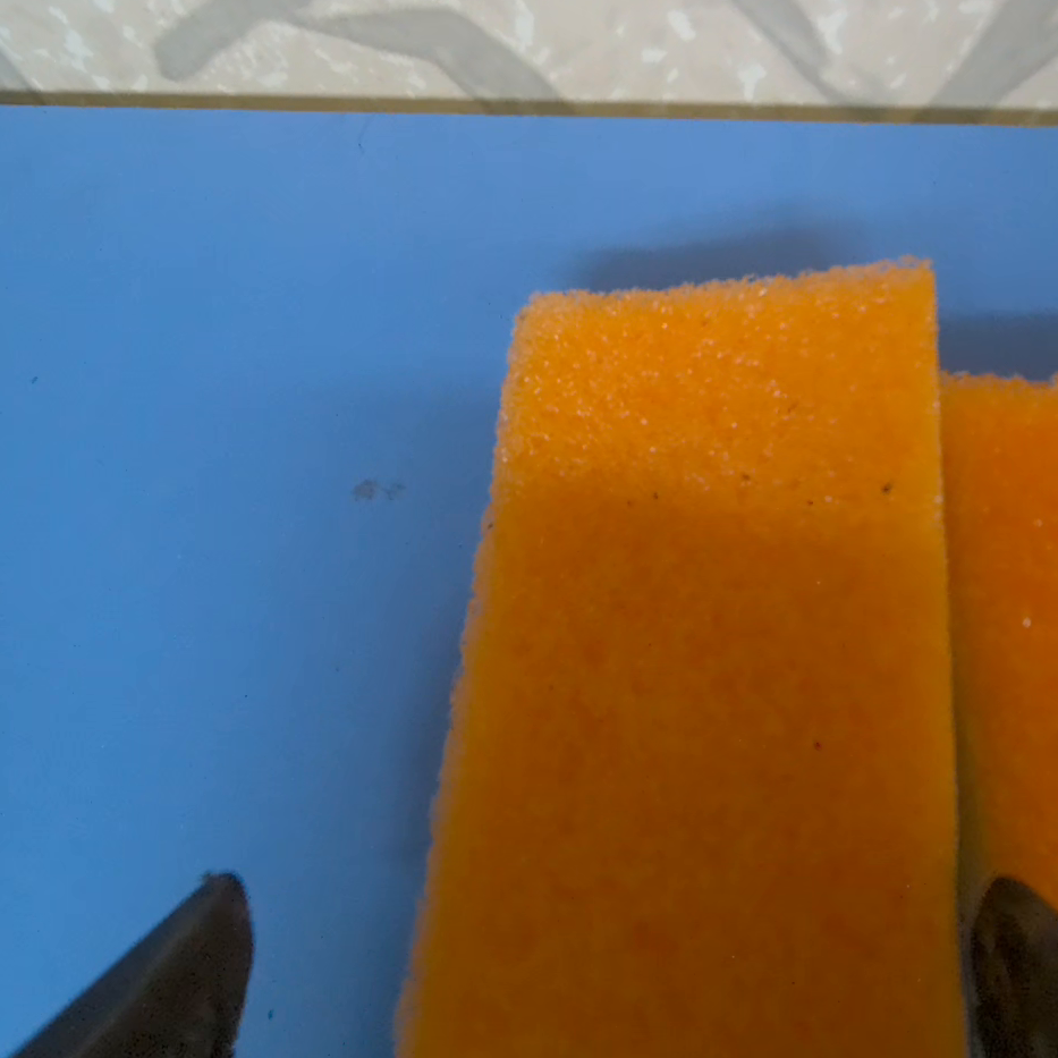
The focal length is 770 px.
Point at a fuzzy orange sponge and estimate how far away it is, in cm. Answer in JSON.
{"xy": [686, 971], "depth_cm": 9.2}
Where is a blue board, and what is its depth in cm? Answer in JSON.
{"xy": [22, 404], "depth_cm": 16.2}
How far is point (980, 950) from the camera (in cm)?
9.2
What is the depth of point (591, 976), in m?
0.09
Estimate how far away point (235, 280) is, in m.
0.17
